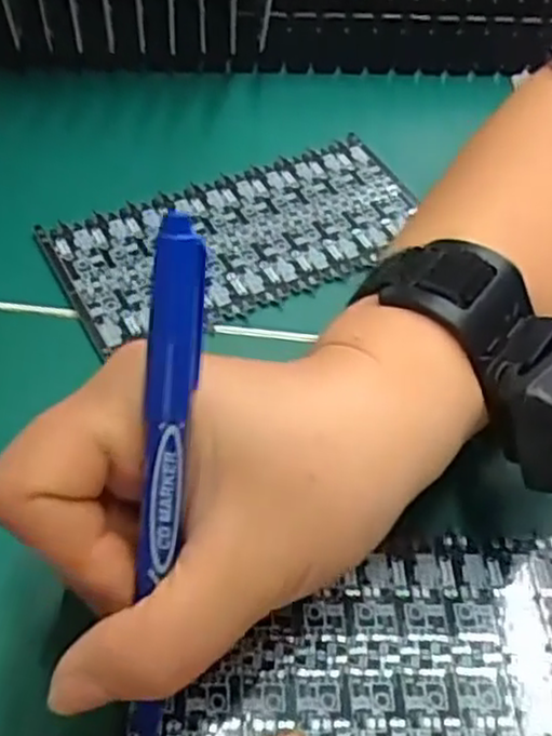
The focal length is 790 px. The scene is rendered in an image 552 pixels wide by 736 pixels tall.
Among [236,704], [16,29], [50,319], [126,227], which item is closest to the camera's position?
[236,704]

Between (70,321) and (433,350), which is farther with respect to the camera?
(70,321)

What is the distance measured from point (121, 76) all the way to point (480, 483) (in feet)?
0.917

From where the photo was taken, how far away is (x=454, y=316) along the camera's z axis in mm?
235

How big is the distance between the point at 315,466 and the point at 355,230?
6.94 inches

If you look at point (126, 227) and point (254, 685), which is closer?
point (254, 685)

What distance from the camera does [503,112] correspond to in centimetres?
30.1

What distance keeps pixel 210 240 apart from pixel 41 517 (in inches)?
7.15

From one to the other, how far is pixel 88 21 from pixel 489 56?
0.217 meters

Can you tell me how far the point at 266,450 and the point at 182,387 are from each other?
0.090 ft

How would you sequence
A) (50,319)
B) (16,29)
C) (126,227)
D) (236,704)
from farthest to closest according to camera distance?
(16,29) > (126,227) > (50,319) > (236,704)

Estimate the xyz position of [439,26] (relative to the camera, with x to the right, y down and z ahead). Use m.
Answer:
(0.086, -0.180, 0.412)

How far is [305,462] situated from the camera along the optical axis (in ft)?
0.644

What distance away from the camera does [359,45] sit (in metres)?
0.422

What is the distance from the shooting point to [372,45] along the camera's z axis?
42.2 cm

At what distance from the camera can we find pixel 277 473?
19.3 cm

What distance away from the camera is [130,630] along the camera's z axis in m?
0.186

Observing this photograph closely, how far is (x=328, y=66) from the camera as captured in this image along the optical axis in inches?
17.08

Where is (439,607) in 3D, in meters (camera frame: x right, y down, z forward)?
(0.050, 0.074, 0.252)

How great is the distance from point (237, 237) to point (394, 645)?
17.7 cm

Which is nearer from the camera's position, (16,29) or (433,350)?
(433,350)

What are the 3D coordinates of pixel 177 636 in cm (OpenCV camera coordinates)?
(-2.2, 6.1, 18.3)

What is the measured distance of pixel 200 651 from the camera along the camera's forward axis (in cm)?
18.4
